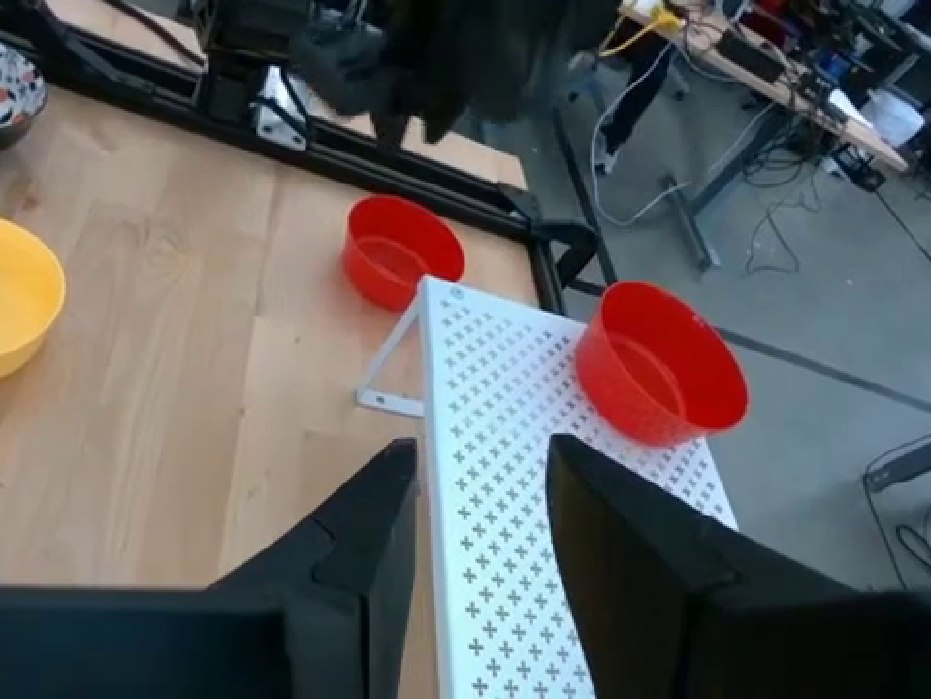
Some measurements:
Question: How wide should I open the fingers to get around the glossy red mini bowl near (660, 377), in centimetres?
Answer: 11.0 centimeters

